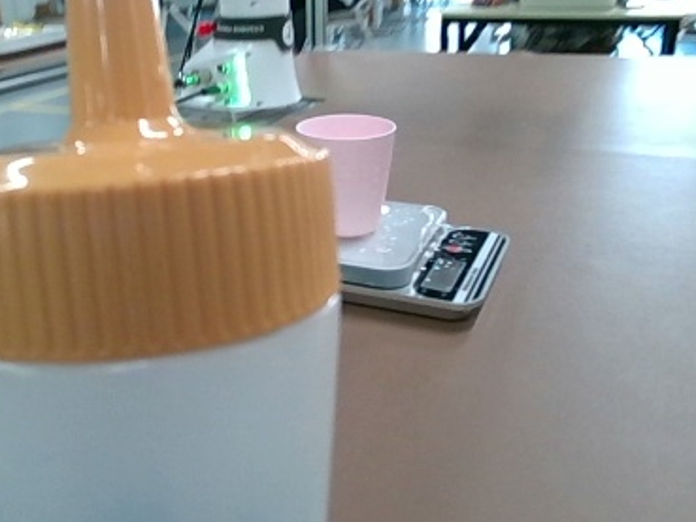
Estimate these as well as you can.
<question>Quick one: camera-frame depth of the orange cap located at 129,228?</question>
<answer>approx. 7.2 centimetres</answer>
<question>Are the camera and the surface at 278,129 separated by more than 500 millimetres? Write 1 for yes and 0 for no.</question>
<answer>1</answer>
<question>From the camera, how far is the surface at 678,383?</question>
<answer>approx. 46.6 centimetres</answer>
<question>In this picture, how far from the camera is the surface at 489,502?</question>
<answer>approx. 36.7 centimetres</answer>
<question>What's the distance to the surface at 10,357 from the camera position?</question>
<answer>approx. 7.5 centimetres</answer>
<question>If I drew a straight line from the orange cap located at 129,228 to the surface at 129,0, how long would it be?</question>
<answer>approx. 3.3 centimetres</answer>
